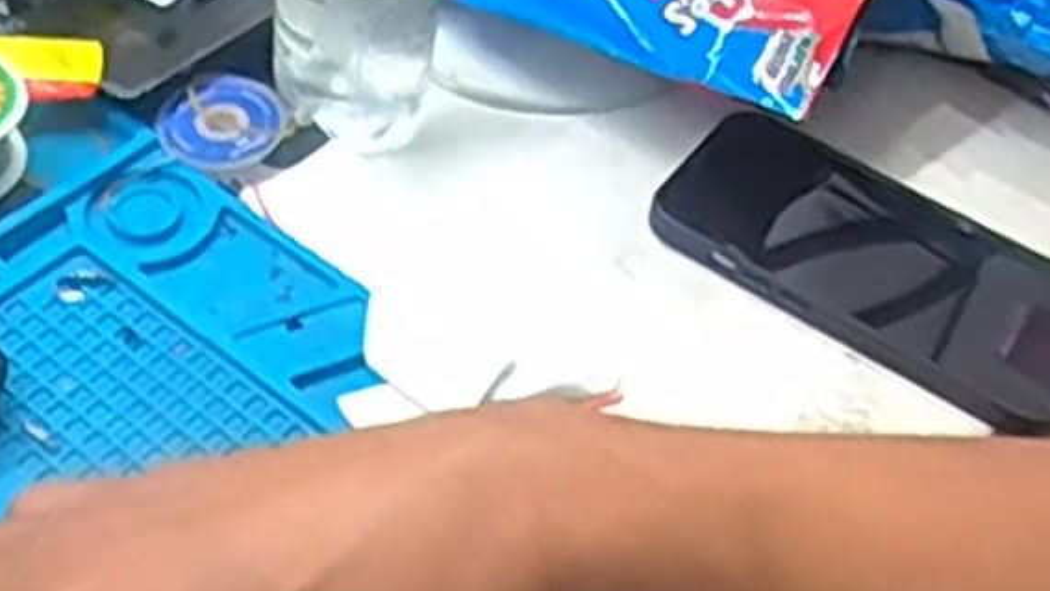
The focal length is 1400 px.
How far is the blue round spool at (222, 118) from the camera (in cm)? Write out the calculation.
Opposite edges: (155, 124), (288, 124)
Real span: about 4.8 cm
Span in pixels = 288 - 155 = 133 px
Depth = focal length * real span / span in pixels = 1400 * 4.8 / 133 = 50.5 cm
